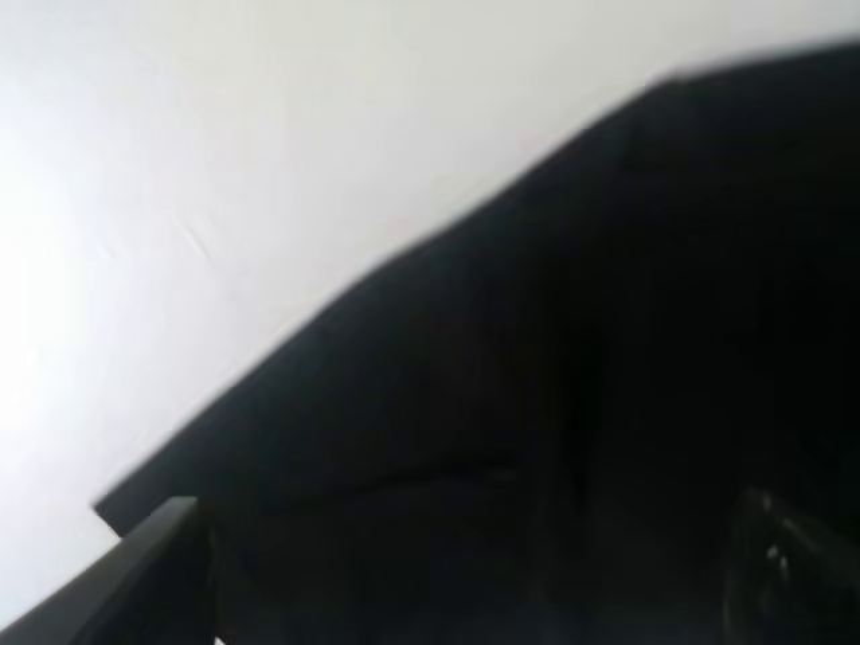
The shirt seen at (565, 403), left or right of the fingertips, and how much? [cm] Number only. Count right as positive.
+2.9
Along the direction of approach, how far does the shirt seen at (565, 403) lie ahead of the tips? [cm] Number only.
7.7
